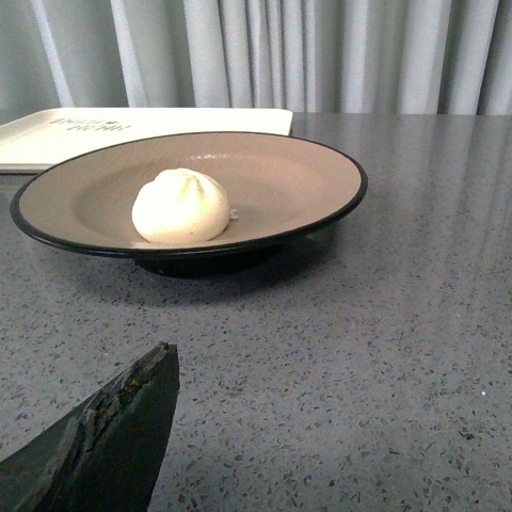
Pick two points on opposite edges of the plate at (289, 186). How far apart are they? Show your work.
Real size ≈ 21.0 cm
Edge pixels: (22, 229), (358, 164)
Size in the image = √((358 − 22)² + (229 − 164)²) = 342 px
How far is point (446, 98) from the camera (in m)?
0.717
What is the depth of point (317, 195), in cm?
28.9
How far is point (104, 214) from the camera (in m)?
0.286
